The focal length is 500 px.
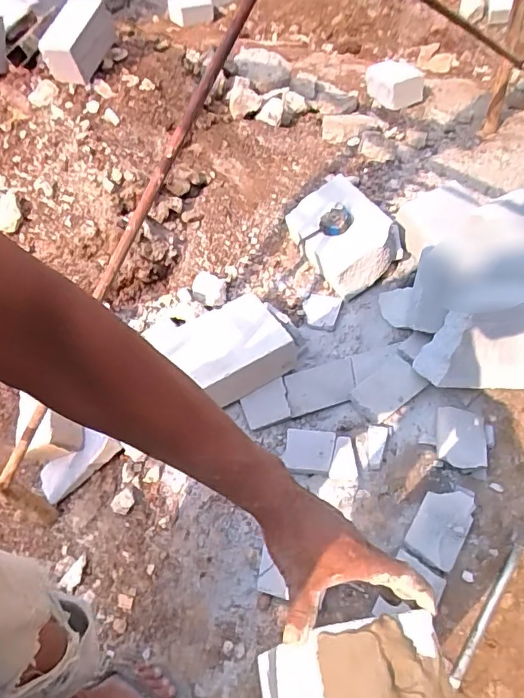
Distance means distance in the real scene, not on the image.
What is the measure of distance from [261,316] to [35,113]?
92.2cm

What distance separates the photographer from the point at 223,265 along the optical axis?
59.78 inches

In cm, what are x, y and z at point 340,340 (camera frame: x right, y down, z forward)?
(21.0, -2.2, 131.8)

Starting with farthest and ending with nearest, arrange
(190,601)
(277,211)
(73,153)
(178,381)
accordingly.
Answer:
1. (277,211)
2. (73,153)
3. (190,601)
4. (178,381)

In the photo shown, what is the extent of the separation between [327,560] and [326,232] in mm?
1074

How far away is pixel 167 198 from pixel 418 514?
1.08 metres

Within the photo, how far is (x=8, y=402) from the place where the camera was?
1259 millimetres

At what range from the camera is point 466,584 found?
980 mm

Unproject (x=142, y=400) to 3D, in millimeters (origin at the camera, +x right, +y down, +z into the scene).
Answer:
(-84, 36, 350)

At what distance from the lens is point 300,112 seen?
1.90m

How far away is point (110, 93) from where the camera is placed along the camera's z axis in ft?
4.94

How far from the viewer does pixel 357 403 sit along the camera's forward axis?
1.21 metres

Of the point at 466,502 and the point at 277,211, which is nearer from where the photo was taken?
the point at 466,502

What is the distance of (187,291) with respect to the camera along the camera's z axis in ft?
4.75

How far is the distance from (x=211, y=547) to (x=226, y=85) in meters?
1.68

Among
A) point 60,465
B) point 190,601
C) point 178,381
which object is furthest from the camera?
point 60,465

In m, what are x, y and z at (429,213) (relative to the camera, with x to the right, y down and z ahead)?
(0.491, -0.396, 1.458)

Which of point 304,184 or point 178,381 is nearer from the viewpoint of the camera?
point 178,381

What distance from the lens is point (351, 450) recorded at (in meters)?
1.15

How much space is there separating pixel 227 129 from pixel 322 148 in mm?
333

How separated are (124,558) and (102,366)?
2.875ft

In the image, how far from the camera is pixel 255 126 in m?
1.78

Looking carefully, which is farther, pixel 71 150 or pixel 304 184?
pixel 304 184
